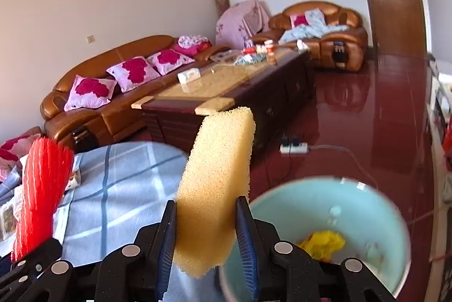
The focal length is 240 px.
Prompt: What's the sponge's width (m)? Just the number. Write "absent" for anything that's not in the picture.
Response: 0.031

